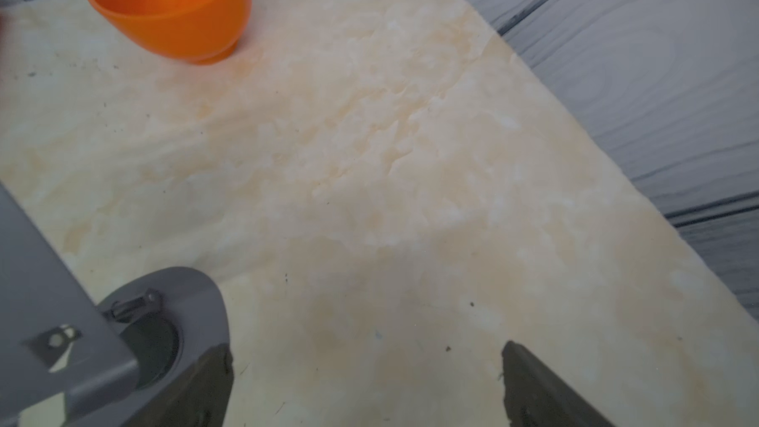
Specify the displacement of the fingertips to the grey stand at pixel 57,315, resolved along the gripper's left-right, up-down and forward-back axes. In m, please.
0.087m left, 0.024m up and 0.007m back to reach the grey stand at pixel 57,315.
